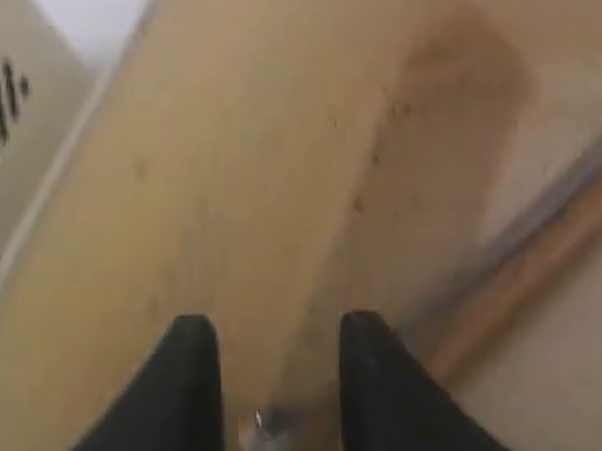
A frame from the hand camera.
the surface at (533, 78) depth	33.0 cm
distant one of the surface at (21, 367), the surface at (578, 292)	The surface at (578, 292)
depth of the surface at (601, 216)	29.9 cm
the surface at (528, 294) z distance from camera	29.4 cm
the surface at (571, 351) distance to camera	28.4 cm
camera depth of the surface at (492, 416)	28.1 cm
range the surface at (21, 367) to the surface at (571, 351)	18.6 cm
